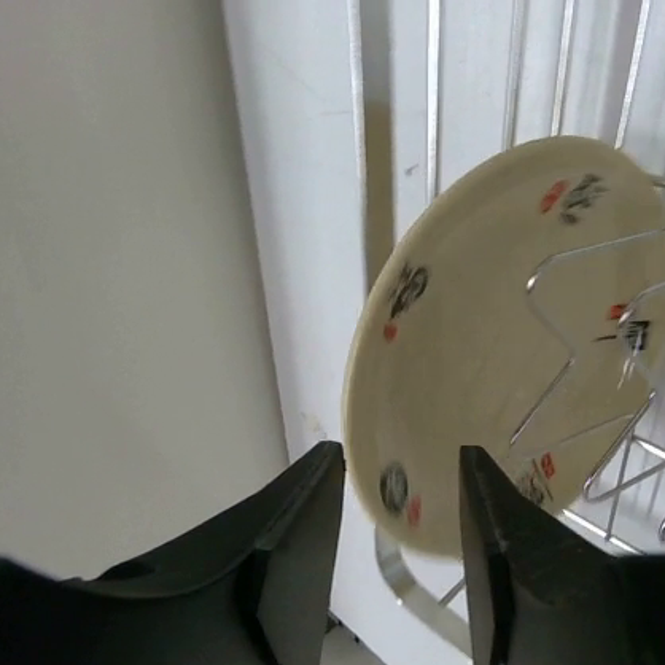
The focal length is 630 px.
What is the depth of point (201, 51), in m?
0.407
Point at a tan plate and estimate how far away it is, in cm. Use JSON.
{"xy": [452, 358], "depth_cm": 20.9}
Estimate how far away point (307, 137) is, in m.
0.388
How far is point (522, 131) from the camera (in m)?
0.274
